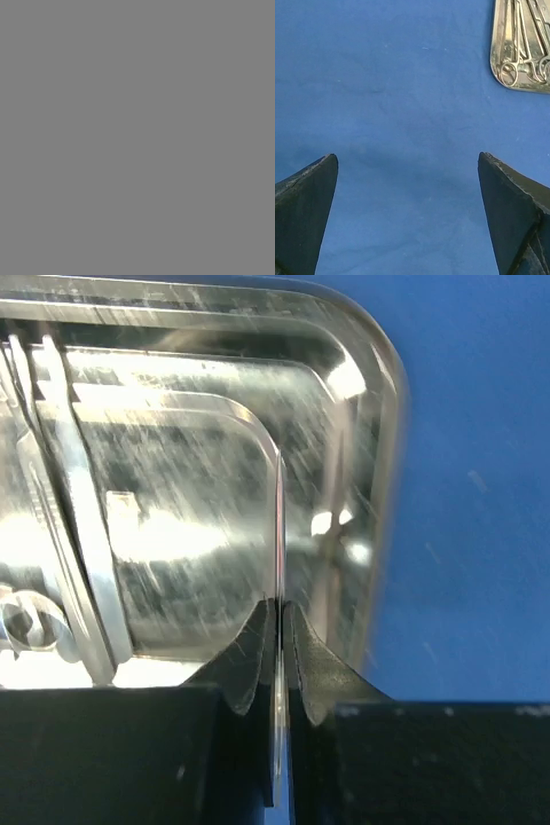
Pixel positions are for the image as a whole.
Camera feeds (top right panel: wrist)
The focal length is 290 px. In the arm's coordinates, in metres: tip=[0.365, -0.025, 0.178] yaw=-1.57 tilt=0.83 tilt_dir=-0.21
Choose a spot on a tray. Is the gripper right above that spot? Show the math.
Tray: at (498, 12)
Spot straight below the gripper: (381, 127)
Gap right in the picture ≈ 0.133 m
Gap up in the picture ≈ 0.131 m
Picture right, in the arm's axes = (cos(yaw), sin(yaw)) = (cos(-1.57), sin(-1.57)) = (0.001, -1.000)
Picture up, in the arm's axes = (-sin(yaw), cos(yaw)) = (1.000, 0.001)
Move = gap right × picture right + gap up × picture up = 0.133 × (0.001, -1.000) + 0.131 × (1.000, 0.001) = (0.131, -0.133) m
Target = tip + move = (0.365, -0.025) + (0.131, -0.133) = (0.496, -0.158) m
Length of the move = √(0.131² + (-0.133)²) = 0.187 m
Lined up (within 0.02 m)? 0.187 ≥ 0.02, so no
